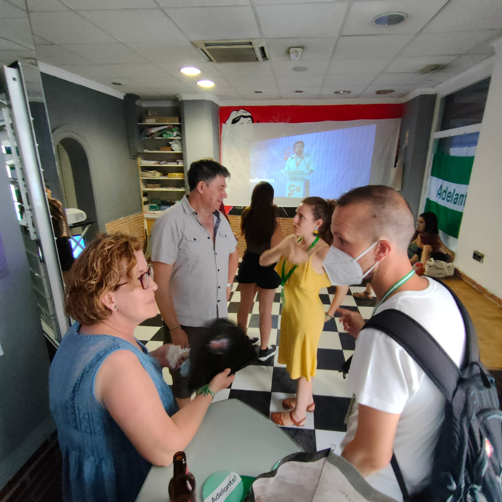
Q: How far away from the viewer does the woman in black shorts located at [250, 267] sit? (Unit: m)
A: Roughly 2.82 m
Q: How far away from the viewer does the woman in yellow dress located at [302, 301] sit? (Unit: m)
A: Roughly 2.09 m
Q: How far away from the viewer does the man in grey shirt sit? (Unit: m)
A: Roughly 2.03 m
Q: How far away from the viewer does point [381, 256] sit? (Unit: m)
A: Roughly 1.28 m
